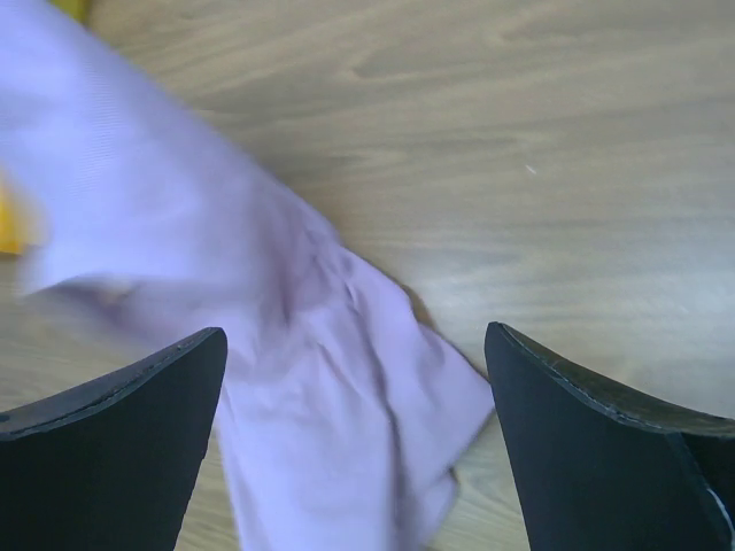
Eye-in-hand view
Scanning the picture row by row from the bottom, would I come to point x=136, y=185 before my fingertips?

No.

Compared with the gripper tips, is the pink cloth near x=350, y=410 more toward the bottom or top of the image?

Bottom.

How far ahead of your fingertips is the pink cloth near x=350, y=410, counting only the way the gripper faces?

About 4.0 centimeters.

